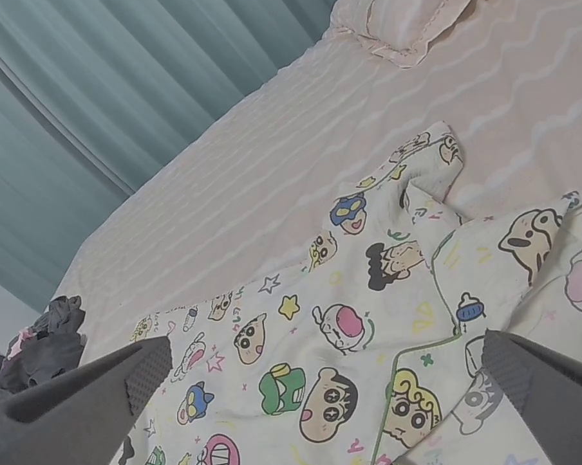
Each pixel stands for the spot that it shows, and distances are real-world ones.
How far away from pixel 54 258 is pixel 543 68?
8.546ft

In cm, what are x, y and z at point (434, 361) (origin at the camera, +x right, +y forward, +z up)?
(8.7, 19.3, -8.2)

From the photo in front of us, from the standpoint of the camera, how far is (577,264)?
0.534ft

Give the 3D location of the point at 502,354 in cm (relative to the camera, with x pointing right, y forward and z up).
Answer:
(5.6, 8.0, -3.5)

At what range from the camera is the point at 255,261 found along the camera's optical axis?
0.425 m

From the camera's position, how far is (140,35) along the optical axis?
1241 millimetres

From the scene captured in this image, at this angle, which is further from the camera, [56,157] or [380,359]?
[56,157]

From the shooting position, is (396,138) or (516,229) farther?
(396,138)

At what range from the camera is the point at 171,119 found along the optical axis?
1504 millimetres

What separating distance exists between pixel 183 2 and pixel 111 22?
0.345 m

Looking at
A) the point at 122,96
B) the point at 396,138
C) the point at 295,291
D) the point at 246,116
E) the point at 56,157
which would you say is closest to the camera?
the point at 295,291

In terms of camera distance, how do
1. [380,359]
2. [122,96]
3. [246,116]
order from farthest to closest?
[122,96] → [246,116] → [380,359]

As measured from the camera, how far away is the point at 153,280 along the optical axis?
62.5 cm

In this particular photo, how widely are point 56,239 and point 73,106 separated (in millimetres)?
947

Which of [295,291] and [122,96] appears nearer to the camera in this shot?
[295,291]

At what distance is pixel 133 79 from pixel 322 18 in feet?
3.001

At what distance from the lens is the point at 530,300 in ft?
0.565

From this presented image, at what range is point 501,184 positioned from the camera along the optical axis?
246 mm

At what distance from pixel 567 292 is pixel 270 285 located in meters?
0.272

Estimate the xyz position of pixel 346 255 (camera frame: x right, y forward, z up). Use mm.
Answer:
(50, 302, -22)

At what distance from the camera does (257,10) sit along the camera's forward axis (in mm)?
1227

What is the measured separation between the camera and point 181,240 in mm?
653

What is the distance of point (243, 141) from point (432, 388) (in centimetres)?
73.9
